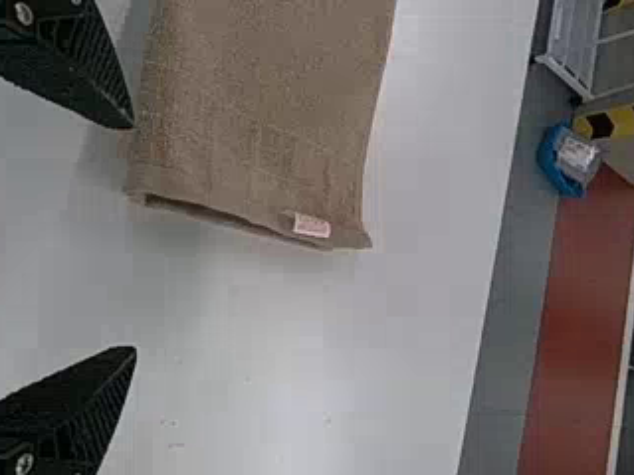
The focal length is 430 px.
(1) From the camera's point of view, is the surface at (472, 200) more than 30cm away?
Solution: yes
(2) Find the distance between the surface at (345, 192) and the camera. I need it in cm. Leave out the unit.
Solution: 31.5
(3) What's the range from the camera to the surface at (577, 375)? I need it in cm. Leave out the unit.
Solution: 213.9
